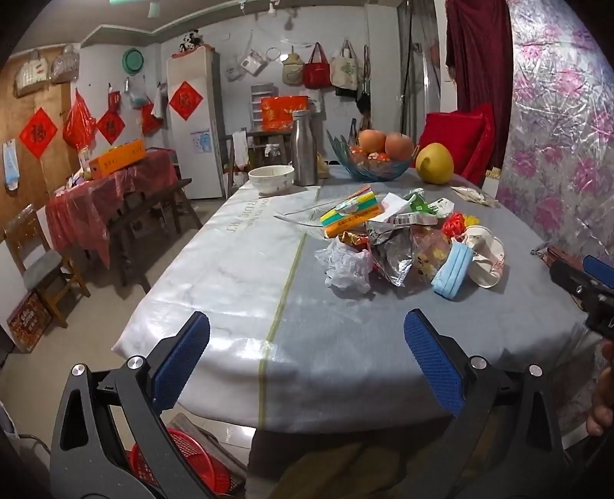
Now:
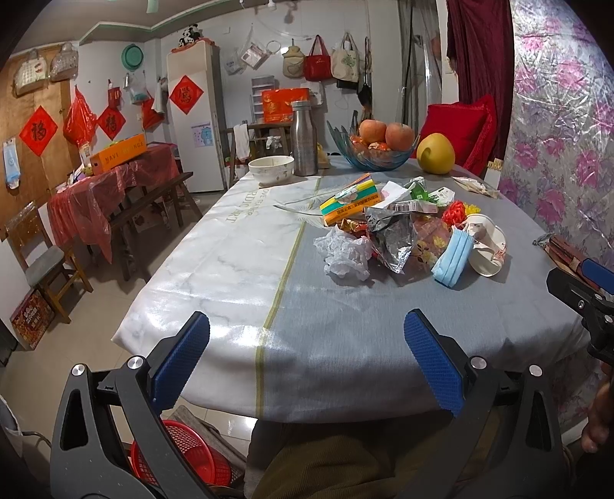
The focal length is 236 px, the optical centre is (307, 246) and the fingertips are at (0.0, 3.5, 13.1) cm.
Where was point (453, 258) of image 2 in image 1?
[452, 270]
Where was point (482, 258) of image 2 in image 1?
[481, 270]
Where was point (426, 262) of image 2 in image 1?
[426, 275]
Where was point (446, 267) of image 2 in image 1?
[446, 279]
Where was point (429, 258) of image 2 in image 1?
[429, 270]
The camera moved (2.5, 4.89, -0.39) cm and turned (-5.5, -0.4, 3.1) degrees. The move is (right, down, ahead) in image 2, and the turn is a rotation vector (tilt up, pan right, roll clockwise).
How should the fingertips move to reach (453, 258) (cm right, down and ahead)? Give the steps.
Match in image 1: (452, 270)
Lens distortion: too large to triangulate
Depth ≈ 25.2 cm
Right of the camera ≈ 18.0 cm
Down from the camera ≈ 1.5 cm
From the fingertips = (right, down, depth) − fingertips = (18.0, 1.5, 25.2) − (0.0, 3.5, 13.1) = (18.0, -2.0, 12.1) cm
Between the fingers? no
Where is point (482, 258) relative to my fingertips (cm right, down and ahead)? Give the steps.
Match in image 1: (481, 270)
Lens distortion: too large to triangulate
Depth ≈ 24.8 cm
Right of the camera ≈ 23.1 cm
Down from the camera ≈ 1.6 cm
From the fingertips = (right, down, depth) − fingertips = (23.1, 1.6, 24.8) − (0.0, 3.5, 13.1) = (23.1, -1.9, 11.7) cm
Between the fingers? no
